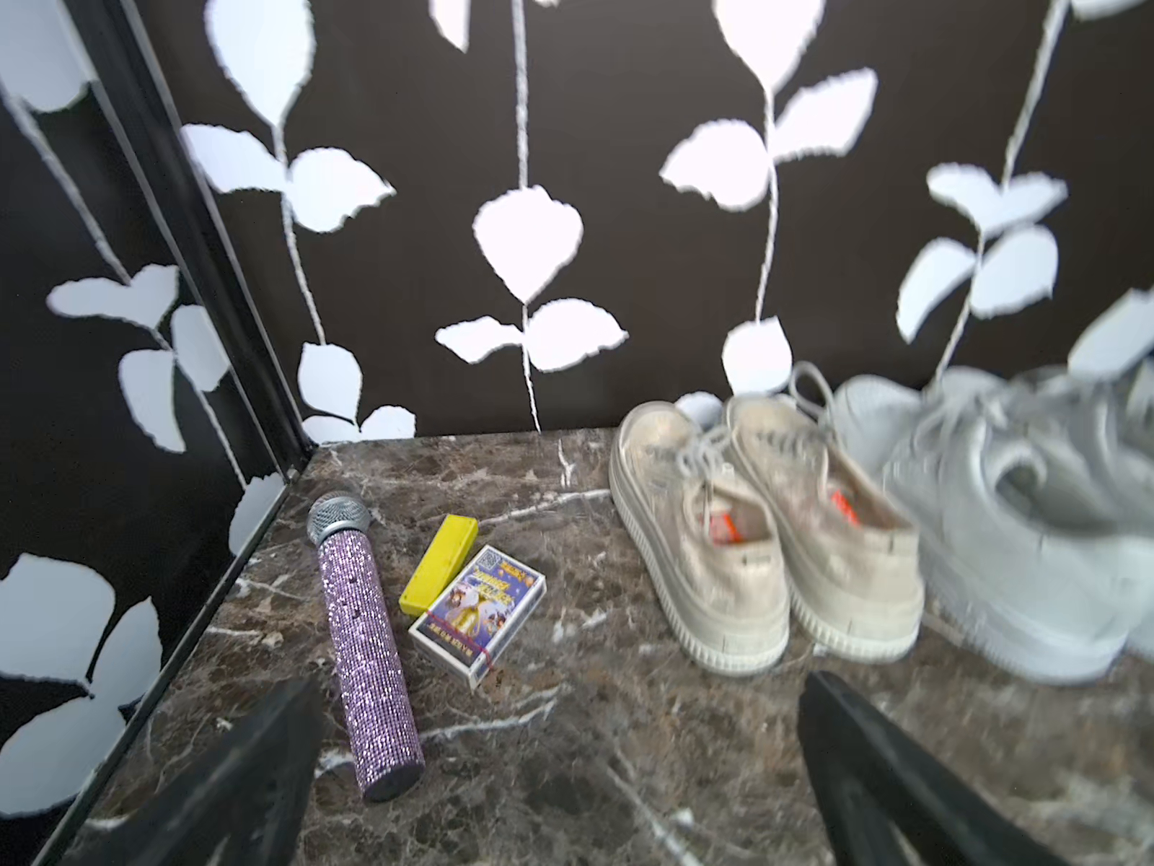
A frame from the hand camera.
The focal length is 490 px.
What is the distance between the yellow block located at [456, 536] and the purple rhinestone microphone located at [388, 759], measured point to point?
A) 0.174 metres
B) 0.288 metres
A) 0.174 metres
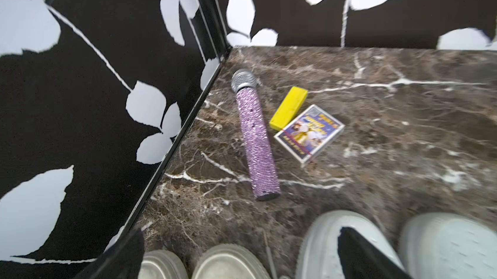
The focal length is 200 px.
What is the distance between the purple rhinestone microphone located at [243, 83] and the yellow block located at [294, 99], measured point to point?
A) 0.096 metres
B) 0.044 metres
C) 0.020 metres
A) 0.096 metres
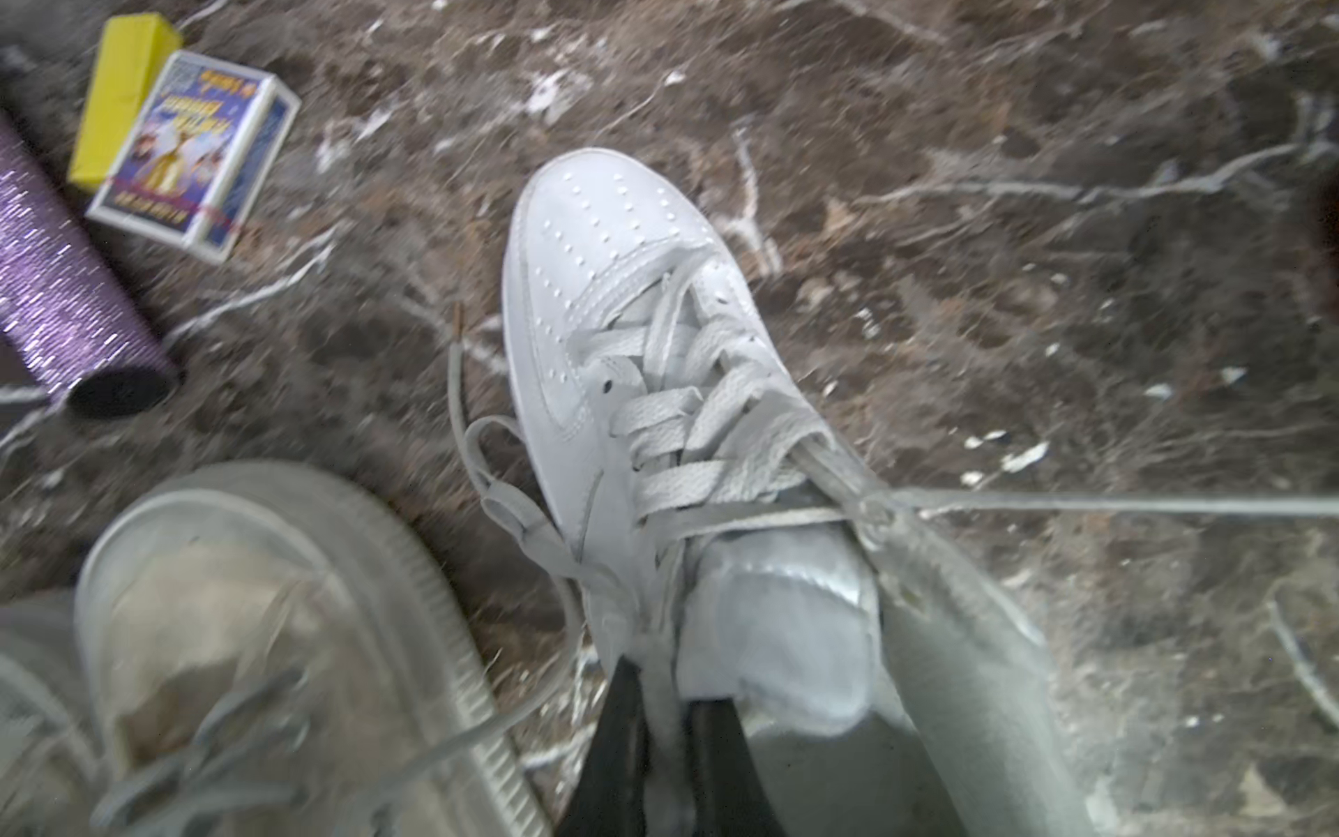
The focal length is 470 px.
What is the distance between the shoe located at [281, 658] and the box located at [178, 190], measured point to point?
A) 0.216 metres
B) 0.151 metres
A) 0.216 metres
